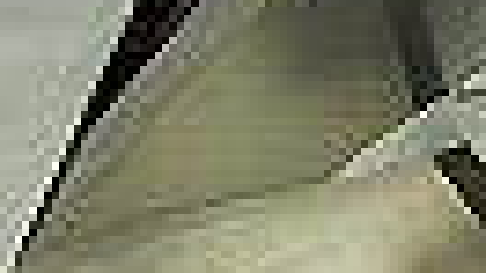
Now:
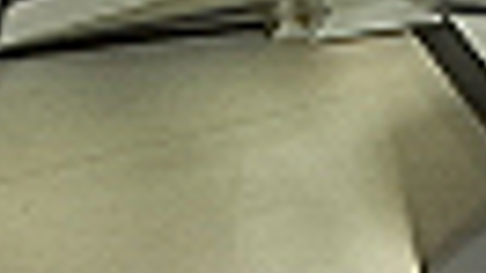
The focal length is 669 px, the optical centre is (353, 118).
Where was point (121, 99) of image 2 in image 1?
[150, 261]
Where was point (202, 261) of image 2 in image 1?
out of view
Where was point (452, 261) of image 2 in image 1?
out of view
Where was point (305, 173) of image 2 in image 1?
out of view
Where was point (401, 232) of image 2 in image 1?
out of view
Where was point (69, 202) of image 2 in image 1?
out of view
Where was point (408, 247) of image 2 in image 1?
out of view
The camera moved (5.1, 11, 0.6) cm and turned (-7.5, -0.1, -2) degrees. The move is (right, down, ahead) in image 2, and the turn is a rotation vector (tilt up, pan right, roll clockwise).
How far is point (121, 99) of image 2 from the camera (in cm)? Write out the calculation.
In image 1: (150, 261)
Lens distortion: small
Without the rotation = (150, 261) rotated by (7.5, 0.1, 2) degrees = (152, 164)
Disparity in y = 164 - 99 = 65 px
Pixels from centre = 164 - 118 = 46 px
Depth = (focal length · move down - pixels from centre · move ahead) / disparity = (669 · 11 - 46 · 0.6) / 65 = (7359 - 27.6) / 65 = 7331.4 / 65 = 112.8 cm
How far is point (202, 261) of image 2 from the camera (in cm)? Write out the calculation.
In image 1: out of view, so can't triangulate
Depth ≈ 102.1 cm
